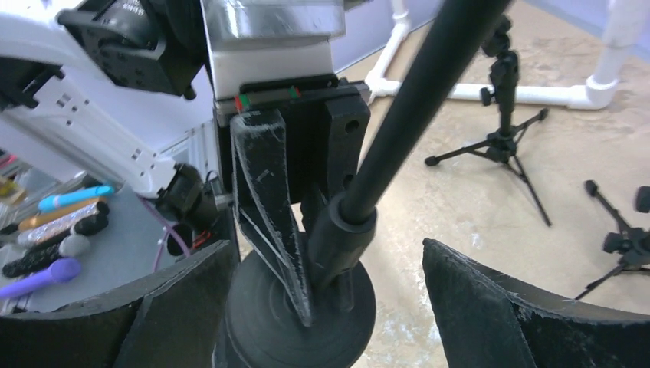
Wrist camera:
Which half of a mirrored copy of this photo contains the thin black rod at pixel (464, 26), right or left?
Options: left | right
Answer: left
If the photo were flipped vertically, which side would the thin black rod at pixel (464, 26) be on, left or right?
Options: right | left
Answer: right
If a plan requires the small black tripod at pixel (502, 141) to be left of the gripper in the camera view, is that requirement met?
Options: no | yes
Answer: no
